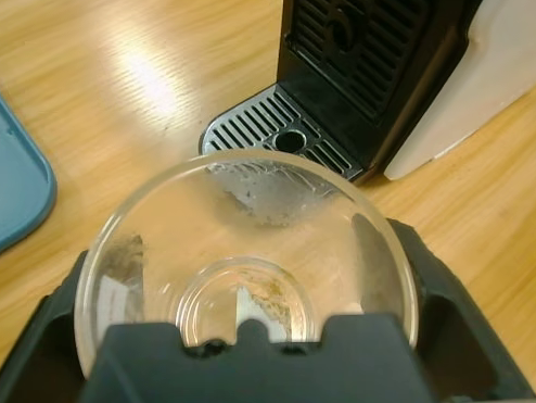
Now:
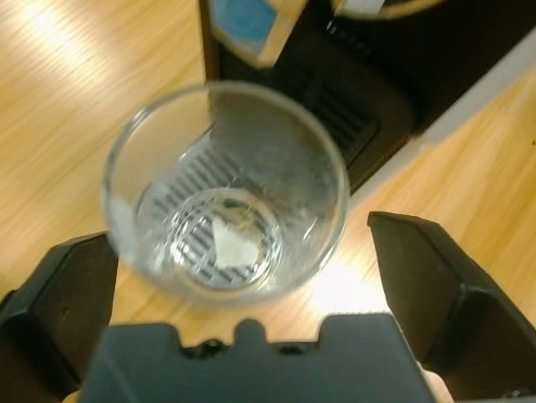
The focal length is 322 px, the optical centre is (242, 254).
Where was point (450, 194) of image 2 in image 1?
[509, 185]
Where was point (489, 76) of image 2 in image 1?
out of view
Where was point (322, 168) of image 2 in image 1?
moved
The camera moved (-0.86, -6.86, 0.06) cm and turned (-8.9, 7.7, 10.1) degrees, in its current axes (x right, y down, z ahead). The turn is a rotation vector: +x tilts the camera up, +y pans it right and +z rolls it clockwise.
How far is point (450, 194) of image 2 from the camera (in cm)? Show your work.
In image 1: (509, 185)
Lens distortion: small
Corrected for the turn = (509, 185) rotated by (8.9, -7.7, -10.1) degrees = (436, 99)
Shift in y = 99 − 194 = -95 px
Pixels from centre = 99 − 254 = -155 px
Depth = (focal length × move down − pixels from centre × move ahead) ÷ shift = (322 × (-6.86) − (-155) × 0.06) ÷ (-95) = (-2208.92 − (-9.3)) ÷ (-95) = -2199.62 ÷ (-95) = 23.2 cm
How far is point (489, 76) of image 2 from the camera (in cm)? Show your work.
In image 1: out of view, so can't triangulate
Estimated depth ≈ 7.4 cm
